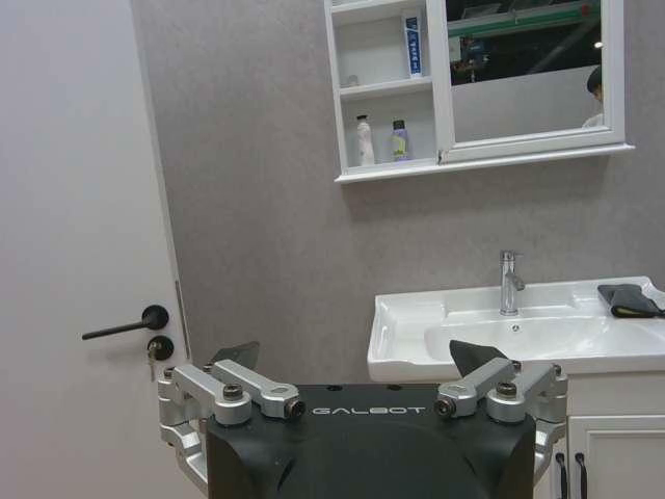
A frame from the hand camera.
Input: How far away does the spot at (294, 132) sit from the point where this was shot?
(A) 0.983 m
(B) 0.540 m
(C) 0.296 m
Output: (C) 0.296 m
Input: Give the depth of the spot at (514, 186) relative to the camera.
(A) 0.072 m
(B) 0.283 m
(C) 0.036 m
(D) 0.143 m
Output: (B) 0.283 m
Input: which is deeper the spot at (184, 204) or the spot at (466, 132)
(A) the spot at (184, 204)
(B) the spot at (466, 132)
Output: (A) the spot at (184, 204)
